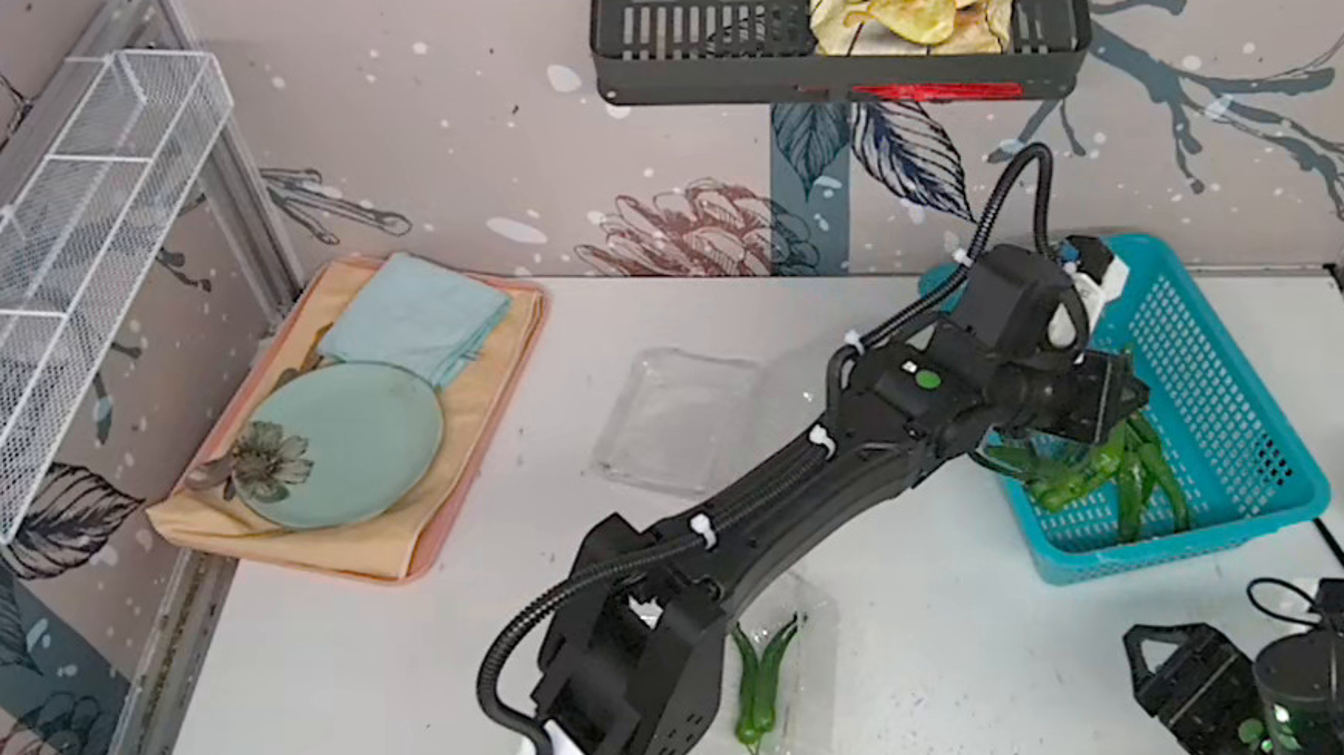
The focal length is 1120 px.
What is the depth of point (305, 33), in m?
1.04
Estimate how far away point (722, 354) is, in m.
1.18
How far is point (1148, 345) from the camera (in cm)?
112.8
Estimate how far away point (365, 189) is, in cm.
117.6
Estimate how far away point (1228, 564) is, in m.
1.00
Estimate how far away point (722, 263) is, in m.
1.25
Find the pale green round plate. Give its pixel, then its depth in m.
(371, 434), 1.086 m
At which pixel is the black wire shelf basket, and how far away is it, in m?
(671, 28), 0.949 m
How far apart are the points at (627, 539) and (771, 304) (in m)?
0.68
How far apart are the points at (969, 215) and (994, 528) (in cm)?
38.4
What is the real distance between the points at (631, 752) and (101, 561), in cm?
59.4
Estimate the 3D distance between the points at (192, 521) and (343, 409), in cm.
16.9
